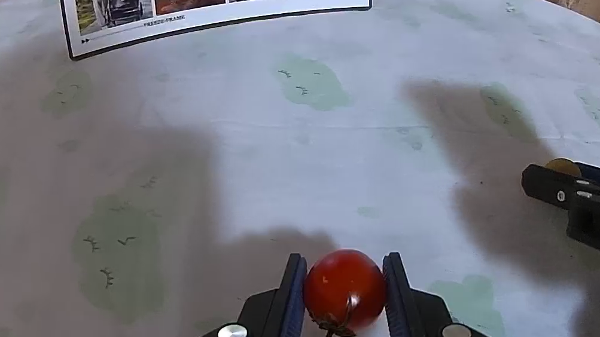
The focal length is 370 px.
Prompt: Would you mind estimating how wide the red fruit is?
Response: approx. 2.5 centimetres

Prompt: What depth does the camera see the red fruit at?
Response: approx. 10.2 centimetres

